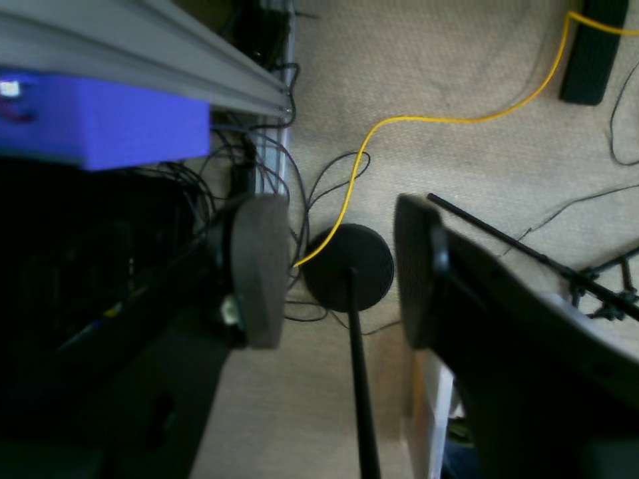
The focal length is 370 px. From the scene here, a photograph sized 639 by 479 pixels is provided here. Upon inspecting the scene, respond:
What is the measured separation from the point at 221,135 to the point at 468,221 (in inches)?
22.97

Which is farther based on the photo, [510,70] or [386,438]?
[386,438]

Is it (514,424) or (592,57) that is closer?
(514,424)

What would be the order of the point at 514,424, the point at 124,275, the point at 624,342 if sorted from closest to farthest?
the point at 514,424 < the point at 124,275 < the point at 624,342

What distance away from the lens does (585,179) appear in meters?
0.792

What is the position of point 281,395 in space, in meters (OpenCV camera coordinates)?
(-0.103, 0.426, 0.999)

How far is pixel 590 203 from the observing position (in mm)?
806

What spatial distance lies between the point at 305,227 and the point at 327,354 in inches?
13.82

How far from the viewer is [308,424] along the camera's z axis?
1026 mm

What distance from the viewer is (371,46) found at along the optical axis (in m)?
0.736

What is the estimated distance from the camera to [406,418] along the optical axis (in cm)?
100.0

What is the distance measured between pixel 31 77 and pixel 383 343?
89.2cm

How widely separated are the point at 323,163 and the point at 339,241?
17.8 cm

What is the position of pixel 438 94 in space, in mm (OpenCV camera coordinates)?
(251, -306, 757)

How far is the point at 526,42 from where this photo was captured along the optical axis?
72.1 centimetres

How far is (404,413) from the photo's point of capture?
0.995 m

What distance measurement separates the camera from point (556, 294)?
86.7cm

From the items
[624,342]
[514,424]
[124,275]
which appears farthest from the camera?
[624,342]

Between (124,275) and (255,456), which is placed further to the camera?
(255,456)

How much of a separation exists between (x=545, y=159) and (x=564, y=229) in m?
0.177

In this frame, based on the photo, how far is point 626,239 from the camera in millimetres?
825

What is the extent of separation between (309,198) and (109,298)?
1.419 feet

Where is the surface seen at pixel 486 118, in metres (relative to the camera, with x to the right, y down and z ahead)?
(0.359, -0.261, 0.765)
